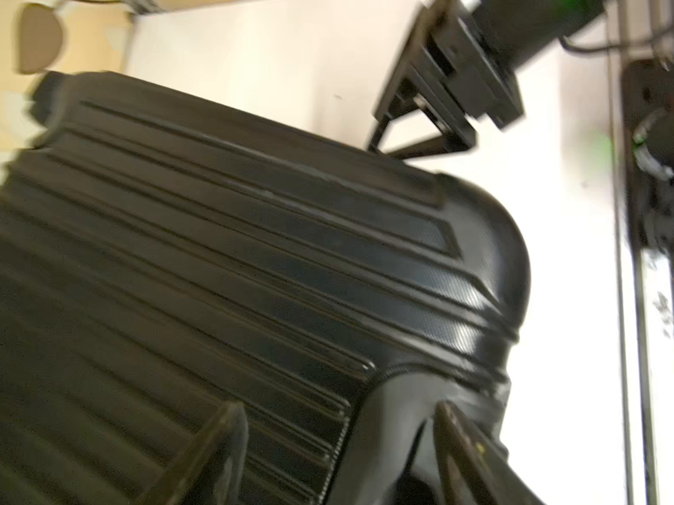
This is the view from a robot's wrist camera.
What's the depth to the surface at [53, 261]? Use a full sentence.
The distance from the camera to the surface at [53, 261] comes out to 17.4 centimetres.

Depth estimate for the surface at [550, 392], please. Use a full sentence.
From the lens, the surface at [550, 392] is about 28.3 centimetres away.

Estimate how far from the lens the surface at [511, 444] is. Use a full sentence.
The range from the camera to the surface at [511, 444] is 28.2 centimetres.

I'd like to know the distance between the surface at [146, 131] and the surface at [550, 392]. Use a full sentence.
In the real scene, the surface at [146, 131] and the surface at [550, 392] are separated by 40.2 centimetres, point to point.

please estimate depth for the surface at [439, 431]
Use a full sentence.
Relative to the camera, the surface at [439, 431] sits at a depth of 8.8 centimetres.

